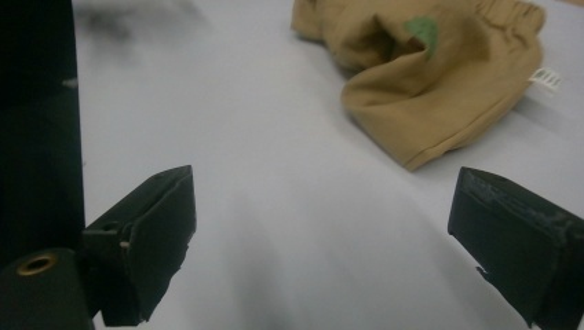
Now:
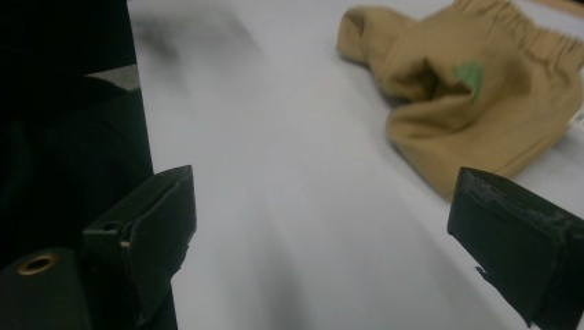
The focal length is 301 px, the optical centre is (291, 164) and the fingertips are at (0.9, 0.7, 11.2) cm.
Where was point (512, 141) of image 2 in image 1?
[473, 101]
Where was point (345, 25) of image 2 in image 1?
[298, 2]
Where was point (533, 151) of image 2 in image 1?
[495, 110]
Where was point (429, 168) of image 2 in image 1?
[387, 135]
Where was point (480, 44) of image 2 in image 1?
[433, 0]
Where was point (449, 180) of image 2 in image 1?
[409, 147]
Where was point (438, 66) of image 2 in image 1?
[389, 23]
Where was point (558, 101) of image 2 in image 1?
[517, 63]
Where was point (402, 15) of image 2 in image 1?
out of view
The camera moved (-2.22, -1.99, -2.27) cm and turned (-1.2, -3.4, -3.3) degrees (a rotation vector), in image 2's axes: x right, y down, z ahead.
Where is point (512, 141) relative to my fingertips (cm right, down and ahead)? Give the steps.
Same point in image 1: (473, 101)
Lens distortion: small
With the camera's turn undone = (473, 101) rotated by (1.2, 3.4, 3.3) degrees = (503, 103)
Shift in y = 103 - 141 = -38 px
Pixels from centre = 103 - 164 = -61 px
Depth = (focal length * move down - pixels from centre * move ahead) / shift = (301 * (-1.99) - (-61) * (-2.27)) / (-38) = (-598.99 - 138.47) / (-38) = -737.46 / (-38) = 19.4 cm
Right of the camera: about 14.4 cm
Down from the camera: about -1.5 cm
From the fingertips = (right, down, depth) - fingertips = (14.4, -1.5, 19.4) - (0.9, 0.7, 11.2) = (13.5, -2.2, 8.2) cm
Between the fingers? no
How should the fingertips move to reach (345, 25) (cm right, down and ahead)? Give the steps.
Same point in image 1: (298, 2)
Lens distortion: small
With the camera's turn undone = (298, 2) rotated by (1.2, 3.4, 3.3) degrees = (326, -6)
Shift in y = -6 - 25 = -31 px
Pixels from centre = -6 - 164 = -170 px
Depth = (focal length * move down - pixels from centre * move ahead) / shift = (301 * (-1.99) - (-170) * (-2.27)) / (-31) = (-598.99 - 385.9) / (-31) = -984.89 / (-31) = 31.8 cm
Right of the camera: about 5.7 cm
Down from the camera: about -14.9 cm
From the fingertips = (right, down, depth) - fingertips = (5.7, -14.9, 31.8) - (0.9, 0.7, 11.2) = (4.8, -15.6, 20.6) cm
Between the fingers? no
